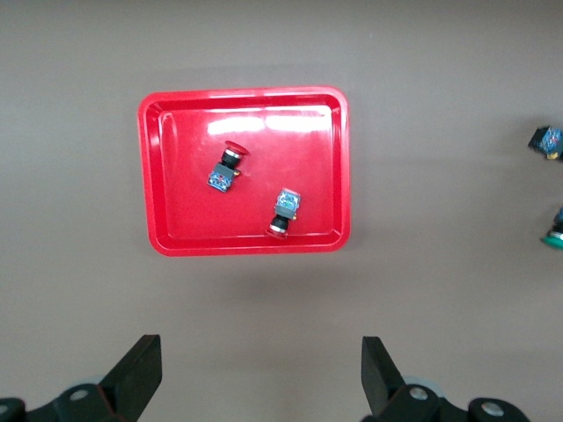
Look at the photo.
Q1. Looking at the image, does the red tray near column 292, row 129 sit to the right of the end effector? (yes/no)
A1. yes

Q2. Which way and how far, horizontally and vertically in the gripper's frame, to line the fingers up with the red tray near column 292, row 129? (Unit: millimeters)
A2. 23 mm right; 167 mm up

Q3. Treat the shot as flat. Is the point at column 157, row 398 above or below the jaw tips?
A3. below

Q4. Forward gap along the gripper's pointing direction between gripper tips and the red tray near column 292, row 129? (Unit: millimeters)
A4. 416 mm

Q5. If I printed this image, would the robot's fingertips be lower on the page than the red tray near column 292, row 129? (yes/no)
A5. yes

